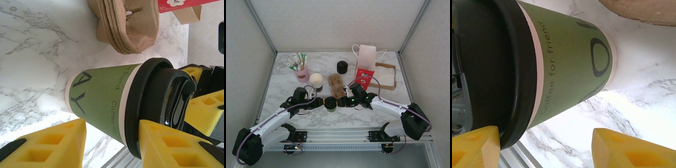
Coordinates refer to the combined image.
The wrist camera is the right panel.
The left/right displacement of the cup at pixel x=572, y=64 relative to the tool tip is 0.5 inches right.
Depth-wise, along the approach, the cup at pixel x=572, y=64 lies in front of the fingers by 1.3 inches.
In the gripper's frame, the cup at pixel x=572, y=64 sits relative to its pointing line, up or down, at 0.8 inches up.
